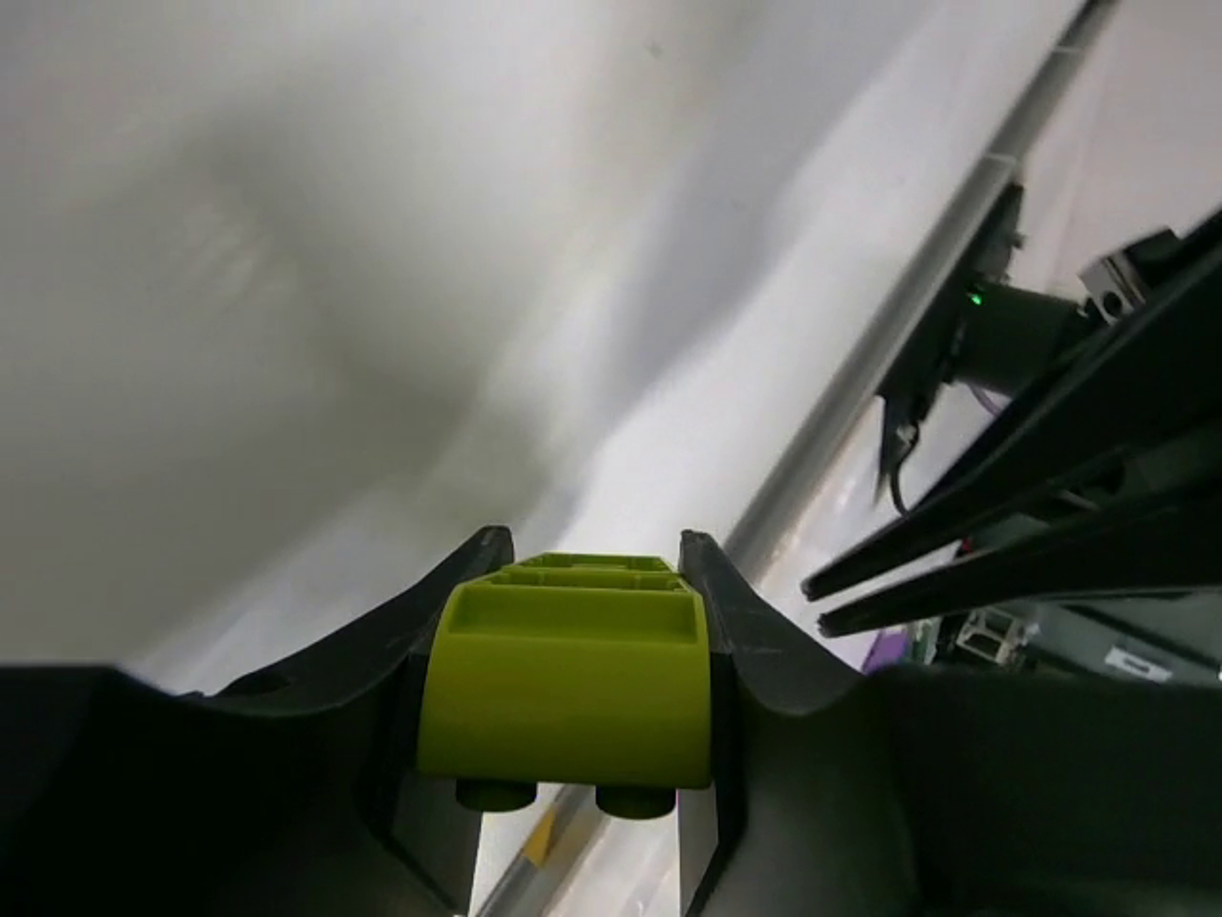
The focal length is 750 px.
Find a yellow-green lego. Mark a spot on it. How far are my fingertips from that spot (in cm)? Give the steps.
Where the fingertips would meet: pixel (580, 549), depth: about 14.9 cm
Yellow-green lego: pixel (569, 658), depth: about 8.5 cm
Ahead = object depth - fingertip depth = 8.5 - 14.9 = -6.4 cm
Right of the fingertips: about 0.1 cm
Down from the fingertips: about 0.5 cm
Distance = sqrt(ahead^2 + right^2 + down^2) = sqrt((-6.4)^2 + 0.1^2 + 0.5^2) = 6.4 cm
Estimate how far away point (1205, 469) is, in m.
0.112
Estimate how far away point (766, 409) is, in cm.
30.0
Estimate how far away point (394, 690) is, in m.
0.074
